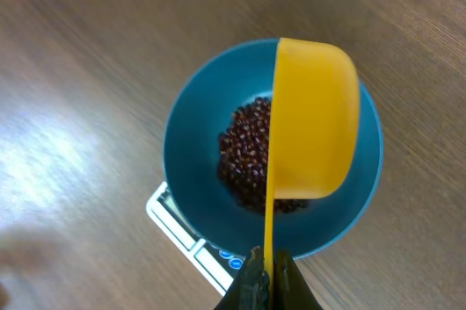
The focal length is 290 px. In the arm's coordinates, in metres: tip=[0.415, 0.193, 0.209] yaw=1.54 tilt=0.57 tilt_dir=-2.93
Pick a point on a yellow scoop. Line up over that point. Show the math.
Yellow scoop: at (315, 103)
Going straight down, the gripper lands at: (302, 217)
Offset right in the picture: about 0.014 m
Offset up in the picture: about 0.053 m
Picture right, in the arm's axes = (cos(yaw), sin(yaw)) = (cos(1.54), sin(1.54)) = (0.031, 1.000)
Picture up, in the arm's axes = (-sin(yaw), cos(yaw)) = (-1.000, 0.031)
Move = offset right * picture right + offset up * picture up = 0.014 * (0.031, 1.000) + 0.053 * (-1.000, 0.031) = (-0.053, 0.016) m
Target = tip + move = (0.415, 0.193) + (-0.053, 0.016) = (0.362, 0.209) m
Distance to move = sqrt((-0.053)^2 + 0.016^2) = 0.055 m
Lined up to begin with (within 0.02 m)? 0.055 >= 0.02, so no
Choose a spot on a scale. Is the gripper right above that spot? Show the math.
Scale: at (217, 263)
Going straight down, the gripper lands at: (302, 217)
Offset right in the picture: about -0.091 m
Offset up in the picture: about -0.053 m
Picture right, in the arm's axes = (cos(yaw), sin(yaw)) = (cos(1.54), sin(1.54)) = (0.031, 1.000)
Picture up, in the arm's axes = (-sin(yaw), cos(yaw)) = (-1.000, 0.031)
Move = offset right * picture right + offset up * picture up = -0.091 * (0.031, 1.000) + (-0.053) * (-1.000, 0.031) = (0.050, -0.093) m
Target = tip + move = (0.415, 0.193) + (0.050, -0.093) = (0.465, 0.100) m
Distance to move = sqrt(0.050^2 + (-0.093)^2) = 0.106 m
Lined up (within 0.02 m)? 0.106 >= 0.02, so no
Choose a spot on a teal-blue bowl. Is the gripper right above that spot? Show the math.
Teal-blue bowl: at (233, 79)
Going straight down, the gripper lands at: (302, 217)
Offset right in the picture: about -0.060 m
Offset up in the picture: about 0.123 m
Picture right, in the arm's axes = (cos(yaw), sin(yaw)) = (cos(1.54), sin(1.54)) = (0.031, 1.000)
Picture up, in the arm's axes = (-sin(yaw), cos(yaw)) = (-1.000, 0.031)
Move = offset right * picture right + offset up * picture up = -0.060 * (0.031, 1.000) + 0.123 * (-1.000, 0.031) = (-0.125, -0.056) m
Target = tip + move = (0.415, 0.193) + (-0.125, -0.056) = (0.290, 0.137) m
Distance to move = sqrt((-0.125)^2 + (-0.056)^2) = 0.137 m
Lined up (within 0.02 m)? 0.137 >= 0.02, so no
